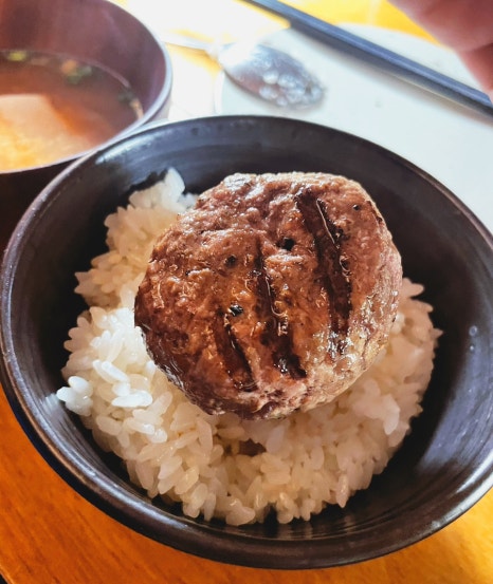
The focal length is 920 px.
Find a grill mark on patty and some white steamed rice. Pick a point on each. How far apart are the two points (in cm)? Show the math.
Grill mark on patty: at (328, 258), depth: about 23.9 cm
White steamed rice: at (225, 440), depth: about 26.2 cm
Gap in the image plane: about 5.8 cm
Depth gap = 26.2 - 23.9 = 2.3 cm
Distance = sqrt(gap in the image plane^2 + depth gap^2) = sqrt(5.8^2 + 2.3^2) = 6.2 cm
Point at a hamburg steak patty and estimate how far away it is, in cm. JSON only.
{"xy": [271, 293], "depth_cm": 23.3}
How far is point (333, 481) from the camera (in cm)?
25.8
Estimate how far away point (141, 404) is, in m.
0.25
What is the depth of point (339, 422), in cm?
26.9
